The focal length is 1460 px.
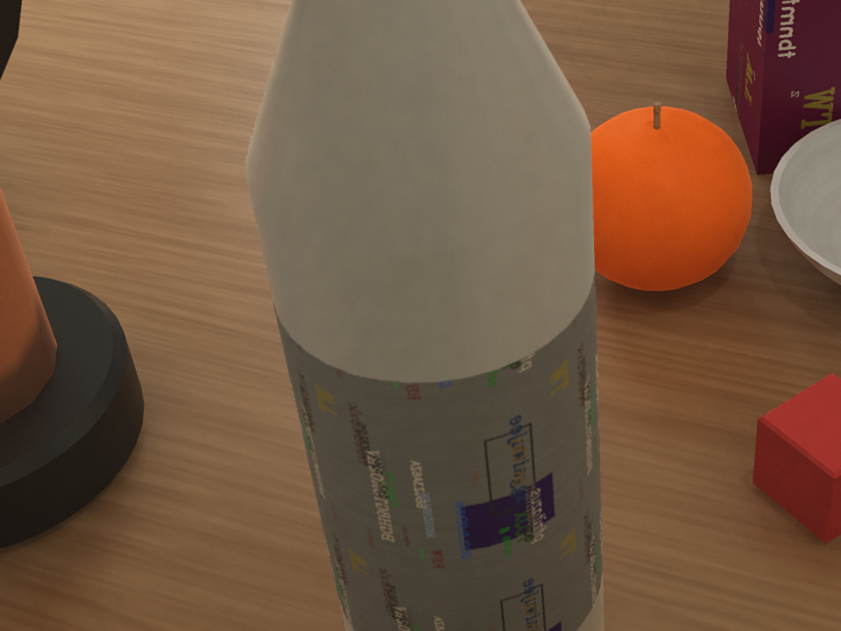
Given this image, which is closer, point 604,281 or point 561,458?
point 561,458

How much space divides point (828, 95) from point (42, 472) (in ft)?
1.088

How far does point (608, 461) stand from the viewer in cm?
49.4

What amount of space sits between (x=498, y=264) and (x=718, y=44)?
417 millimetres

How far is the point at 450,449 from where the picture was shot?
32.9 cm

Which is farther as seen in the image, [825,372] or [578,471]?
[825,372]

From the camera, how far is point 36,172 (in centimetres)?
65.7

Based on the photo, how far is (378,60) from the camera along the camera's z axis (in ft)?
0.918

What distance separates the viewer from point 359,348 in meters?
0.313

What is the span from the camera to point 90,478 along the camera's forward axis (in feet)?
1.621

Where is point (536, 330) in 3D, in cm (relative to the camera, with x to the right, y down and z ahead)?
(2.5, 0.3, 31.6)

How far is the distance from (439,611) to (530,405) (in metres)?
0.071

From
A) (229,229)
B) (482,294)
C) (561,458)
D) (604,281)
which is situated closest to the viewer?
(482,294)

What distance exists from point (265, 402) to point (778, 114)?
234 millimetres

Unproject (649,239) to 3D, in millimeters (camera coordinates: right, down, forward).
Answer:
(81, -27, 516)

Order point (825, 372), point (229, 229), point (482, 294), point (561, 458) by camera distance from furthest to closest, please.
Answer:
point (229, 229) → point (825, 372) → point (561, 458) → point (482, 294)

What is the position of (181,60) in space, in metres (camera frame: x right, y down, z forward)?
(-0.117, -0.125, 0.716)

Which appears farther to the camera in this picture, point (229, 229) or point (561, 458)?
point (229, 229)

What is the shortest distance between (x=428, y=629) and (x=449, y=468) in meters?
0.063

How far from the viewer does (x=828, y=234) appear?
1.840 feet

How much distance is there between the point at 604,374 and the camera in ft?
1.722

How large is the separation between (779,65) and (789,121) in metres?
0.027

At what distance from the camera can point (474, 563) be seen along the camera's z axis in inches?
14.03
